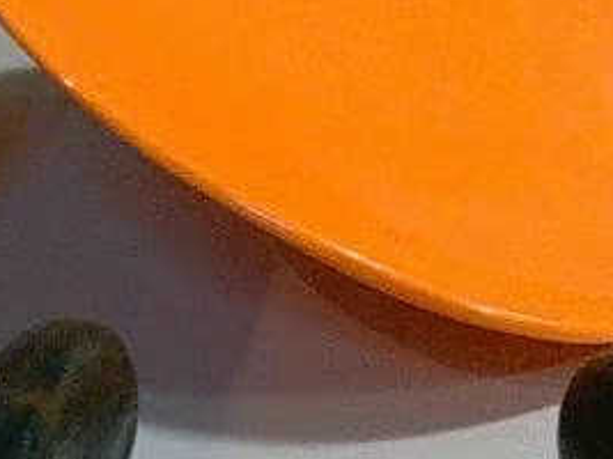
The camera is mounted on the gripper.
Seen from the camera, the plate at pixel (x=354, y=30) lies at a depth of 200 mm.
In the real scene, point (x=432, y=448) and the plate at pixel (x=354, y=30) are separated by 96 mm, point to point.
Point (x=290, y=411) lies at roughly 148 mm from the camera.
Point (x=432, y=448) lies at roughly 140 mm from the camera.
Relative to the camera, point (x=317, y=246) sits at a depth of 149 mm.
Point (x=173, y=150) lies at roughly 148 mm from the camera.
